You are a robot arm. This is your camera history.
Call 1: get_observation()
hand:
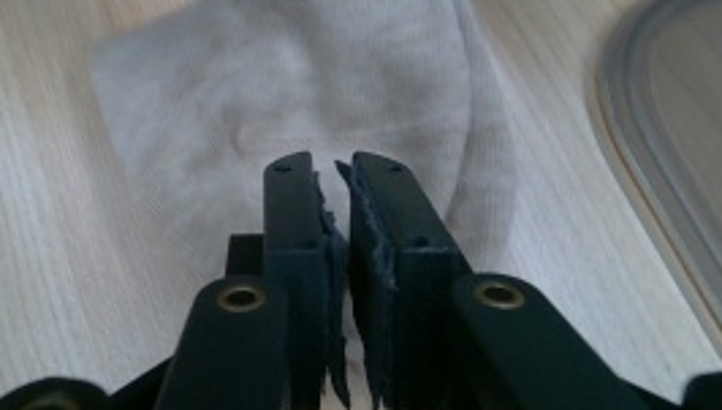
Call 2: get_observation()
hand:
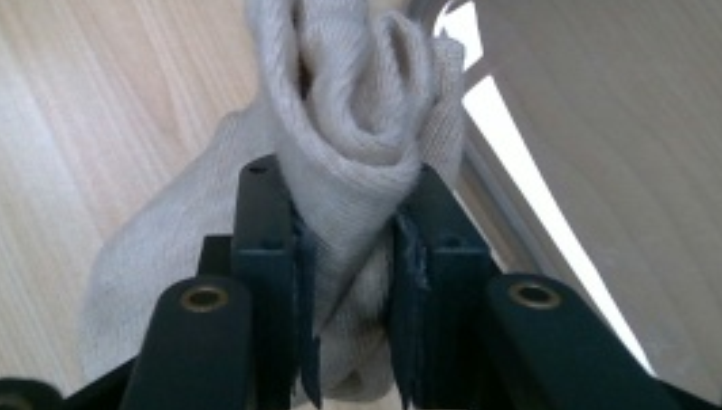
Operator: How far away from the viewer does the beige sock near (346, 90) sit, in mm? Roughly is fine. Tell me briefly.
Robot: 83 millimeters.
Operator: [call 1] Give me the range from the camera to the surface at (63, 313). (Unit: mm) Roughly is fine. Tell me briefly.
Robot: 137 millimeters from the camera.
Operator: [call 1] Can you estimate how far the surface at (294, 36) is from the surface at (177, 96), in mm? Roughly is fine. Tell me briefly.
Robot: Around 34 millimeters.
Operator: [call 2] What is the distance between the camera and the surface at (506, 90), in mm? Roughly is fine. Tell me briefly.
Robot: Around 204 millimeters.
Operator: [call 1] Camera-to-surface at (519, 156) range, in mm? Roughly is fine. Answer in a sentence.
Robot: The surface at (519, 156) sits about 163 millimeters away.
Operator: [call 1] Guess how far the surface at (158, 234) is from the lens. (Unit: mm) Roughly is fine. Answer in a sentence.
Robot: The surface at (158, 234) sits about 144 millimeters away.
